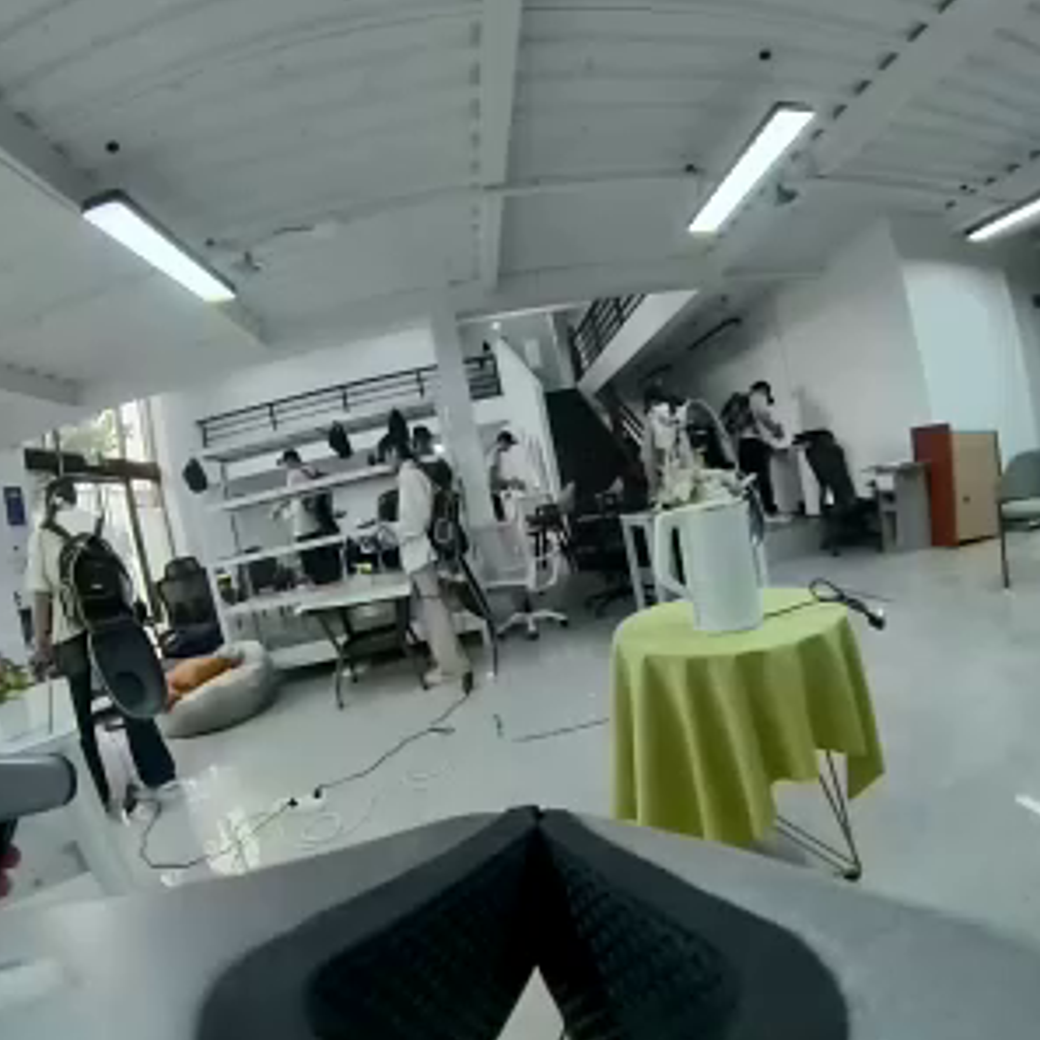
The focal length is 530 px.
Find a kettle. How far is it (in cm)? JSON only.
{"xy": [716, 541], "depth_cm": 95.6}
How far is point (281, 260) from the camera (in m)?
2.901
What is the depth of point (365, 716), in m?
2.664
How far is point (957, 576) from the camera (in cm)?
285.6
